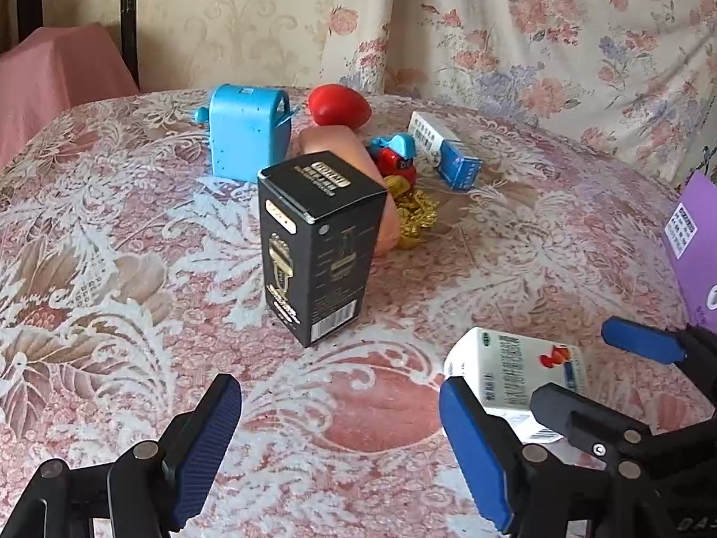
width of the black box at 319,247 ... 0.05 metres
distance from the red ball at 338,105 to the black box at 319,247 ... 0.26 metres
range to the round table at 55,264 ... 0.19 metres
farther one between the blue sharpener at 245,131 and the red ball at 338,105 ... the red ball
